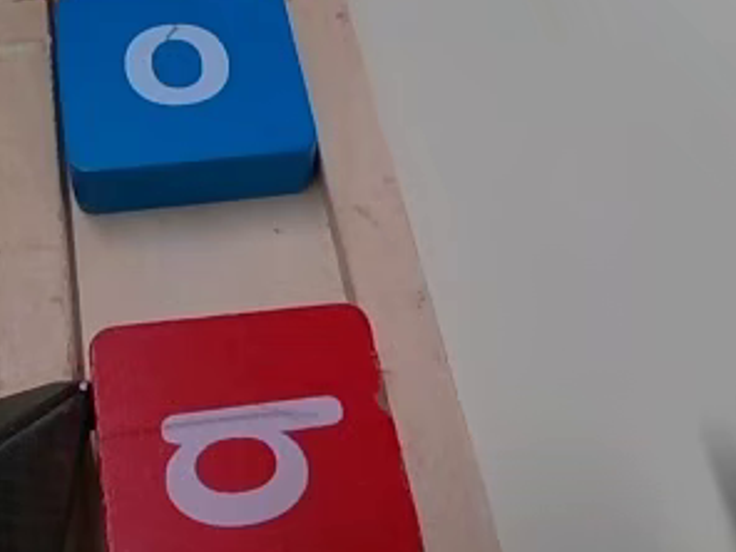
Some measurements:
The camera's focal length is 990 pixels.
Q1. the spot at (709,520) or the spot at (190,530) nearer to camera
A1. The spot at (190,530).

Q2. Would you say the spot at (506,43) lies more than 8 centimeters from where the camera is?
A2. Yep.

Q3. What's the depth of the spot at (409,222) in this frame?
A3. About 13.4 centimeters.

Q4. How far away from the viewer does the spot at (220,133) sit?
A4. About 12.7 centimeters.

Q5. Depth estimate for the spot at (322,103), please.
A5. About 14.1 centimeters.

